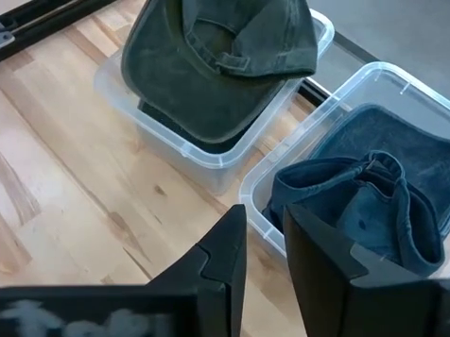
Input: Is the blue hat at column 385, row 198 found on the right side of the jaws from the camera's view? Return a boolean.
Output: True
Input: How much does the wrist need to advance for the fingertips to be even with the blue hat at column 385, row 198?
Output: 0.189 metres.
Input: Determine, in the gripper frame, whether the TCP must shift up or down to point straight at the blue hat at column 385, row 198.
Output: Down.
